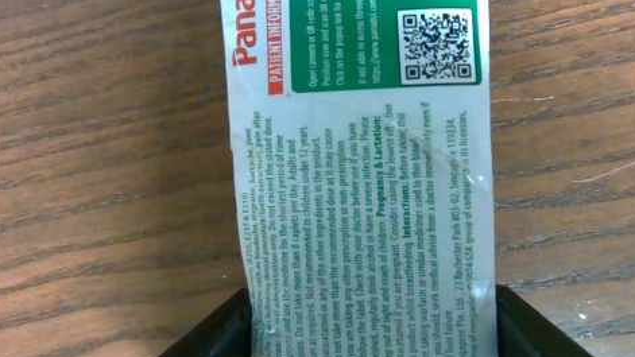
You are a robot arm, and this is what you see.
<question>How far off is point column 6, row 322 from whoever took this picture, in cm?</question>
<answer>12.7 centimeters from the camera.</answer>
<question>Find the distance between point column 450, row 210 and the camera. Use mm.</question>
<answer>Looks like 78 millimeters.</answer>
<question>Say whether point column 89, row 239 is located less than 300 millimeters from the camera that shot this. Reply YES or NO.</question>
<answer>YES.</answer>
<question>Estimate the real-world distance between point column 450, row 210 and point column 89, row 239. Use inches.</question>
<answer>3.7 inches</answer>
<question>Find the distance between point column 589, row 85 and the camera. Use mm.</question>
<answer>97 millimeters or so.</answer>
